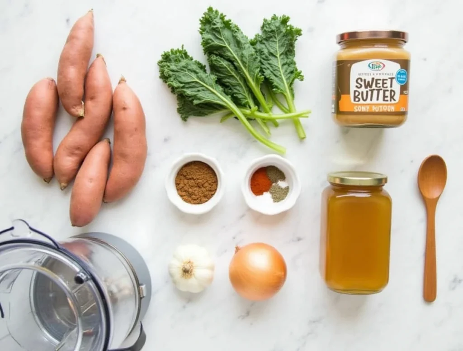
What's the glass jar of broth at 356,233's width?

Close to 0.089 meters.

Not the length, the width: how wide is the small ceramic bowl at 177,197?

Approximately 0.081 meters.

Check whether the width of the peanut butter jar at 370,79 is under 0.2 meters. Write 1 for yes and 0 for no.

1

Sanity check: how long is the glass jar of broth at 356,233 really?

Best guess, 0.156 meters.

